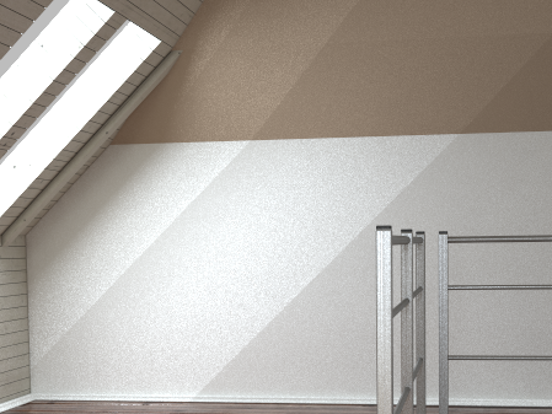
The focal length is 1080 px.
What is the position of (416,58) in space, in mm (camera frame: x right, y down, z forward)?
(634, -666, 4990)

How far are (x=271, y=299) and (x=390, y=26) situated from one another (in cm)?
142

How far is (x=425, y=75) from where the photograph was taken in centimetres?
503

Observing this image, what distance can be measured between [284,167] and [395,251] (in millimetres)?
677

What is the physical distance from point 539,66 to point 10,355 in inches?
113

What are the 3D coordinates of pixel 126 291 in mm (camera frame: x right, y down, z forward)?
(-758, 430, 5454)

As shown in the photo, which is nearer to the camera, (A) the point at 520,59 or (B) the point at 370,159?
(A) the point at 520,59

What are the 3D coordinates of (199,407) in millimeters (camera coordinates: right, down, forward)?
(-371, 972, 5182)

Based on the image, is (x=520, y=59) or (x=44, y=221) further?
(x=44, y=221)

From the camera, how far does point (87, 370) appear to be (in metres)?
5.48

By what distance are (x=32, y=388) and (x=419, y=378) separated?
252 cm

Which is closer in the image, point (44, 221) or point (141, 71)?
point (141, 71)

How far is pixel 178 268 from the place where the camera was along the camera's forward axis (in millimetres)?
5407

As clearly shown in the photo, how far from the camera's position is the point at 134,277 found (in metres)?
5.45

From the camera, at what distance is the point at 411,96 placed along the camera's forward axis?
5104mm

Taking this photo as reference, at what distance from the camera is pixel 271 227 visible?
533 cm

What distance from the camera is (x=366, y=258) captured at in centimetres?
524

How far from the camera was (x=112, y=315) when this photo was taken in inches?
215

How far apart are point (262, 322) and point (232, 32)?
139 cm

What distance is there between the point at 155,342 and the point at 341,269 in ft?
3.32

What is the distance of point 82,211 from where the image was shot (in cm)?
551
